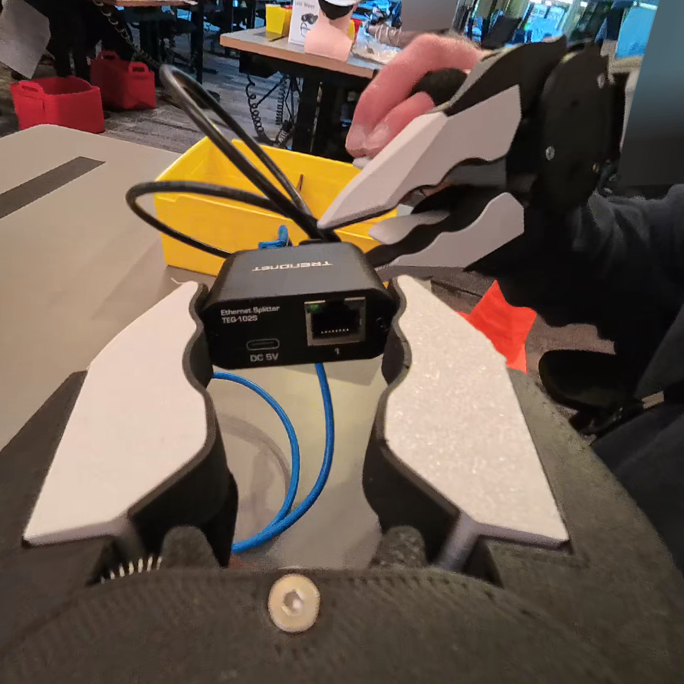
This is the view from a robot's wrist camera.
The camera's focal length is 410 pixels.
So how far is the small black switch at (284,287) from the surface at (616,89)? I get 20.2 cm.
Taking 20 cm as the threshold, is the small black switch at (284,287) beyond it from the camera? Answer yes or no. no
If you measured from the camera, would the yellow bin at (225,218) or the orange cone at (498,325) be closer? The yellow bin is nearer the lens.
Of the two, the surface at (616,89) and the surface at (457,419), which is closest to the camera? The surface at (457,419) is nearer.
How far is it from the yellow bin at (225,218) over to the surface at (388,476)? roughly 41.0 cm
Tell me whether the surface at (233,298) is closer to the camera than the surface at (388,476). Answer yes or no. no
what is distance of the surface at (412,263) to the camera Looks like 17.7 cm.
